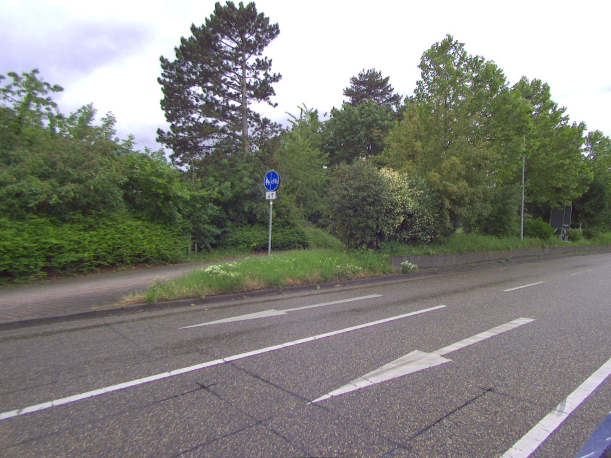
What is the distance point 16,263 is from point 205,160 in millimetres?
11317

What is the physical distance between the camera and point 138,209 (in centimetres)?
1507

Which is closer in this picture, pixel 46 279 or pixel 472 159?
pixel 46 279

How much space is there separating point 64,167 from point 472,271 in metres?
13.9

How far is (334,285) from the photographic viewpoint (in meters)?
10.3

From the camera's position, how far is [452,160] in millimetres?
14691

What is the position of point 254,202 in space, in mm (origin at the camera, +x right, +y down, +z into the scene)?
(-2585, -1313, 19542)

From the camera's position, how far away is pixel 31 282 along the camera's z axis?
32.7 ft

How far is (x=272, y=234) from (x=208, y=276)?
11843 millimetres

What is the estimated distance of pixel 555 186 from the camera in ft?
87.9

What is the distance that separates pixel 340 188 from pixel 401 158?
6.35m

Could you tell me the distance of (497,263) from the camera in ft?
56.1

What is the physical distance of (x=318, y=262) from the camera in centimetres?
1072

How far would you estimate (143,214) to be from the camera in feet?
45.6

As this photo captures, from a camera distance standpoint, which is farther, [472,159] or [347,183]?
[472,159]

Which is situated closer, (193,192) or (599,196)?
(193,192)

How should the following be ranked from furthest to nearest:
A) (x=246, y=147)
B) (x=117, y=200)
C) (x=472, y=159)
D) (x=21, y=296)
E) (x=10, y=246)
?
1. (x=246, y=147)
2. (x=472, y=159)
3. (x=117, y=200)
4. (x=10, y=246)
5. (x=21, y=296)

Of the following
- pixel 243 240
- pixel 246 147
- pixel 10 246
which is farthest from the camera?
pixel 246 147

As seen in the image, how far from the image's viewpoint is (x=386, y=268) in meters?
12.3

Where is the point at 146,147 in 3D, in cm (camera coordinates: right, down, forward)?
(-581, -288, 1408)

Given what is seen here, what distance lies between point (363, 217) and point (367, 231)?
466 mm

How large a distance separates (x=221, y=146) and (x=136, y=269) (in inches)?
443

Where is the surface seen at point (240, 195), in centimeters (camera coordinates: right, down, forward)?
(-337, -165, 1981)
